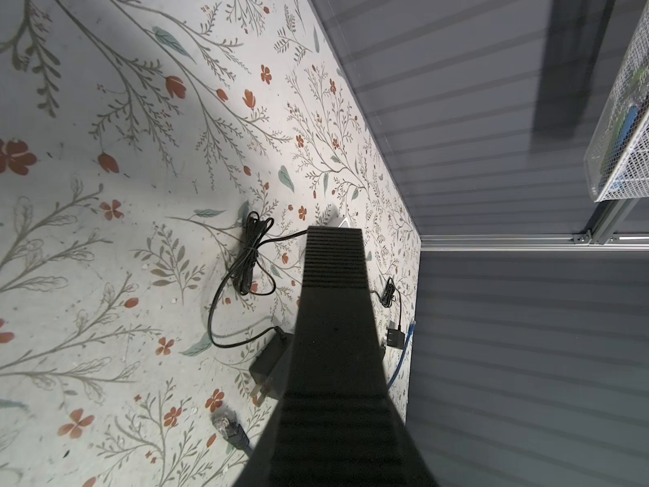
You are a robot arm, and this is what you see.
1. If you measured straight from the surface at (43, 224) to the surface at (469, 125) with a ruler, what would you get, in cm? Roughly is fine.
59 centimetres
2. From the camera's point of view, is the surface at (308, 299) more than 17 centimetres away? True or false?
false
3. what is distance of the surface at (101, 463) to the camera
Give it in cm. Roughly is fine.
17 centimetres
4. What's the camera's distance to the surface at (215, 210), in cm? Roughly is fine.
23 centimetres
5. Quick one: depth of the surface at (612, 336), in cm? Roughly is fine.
64 centimetres
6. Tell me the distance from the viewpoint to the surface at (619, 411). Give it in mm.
587 millimetres
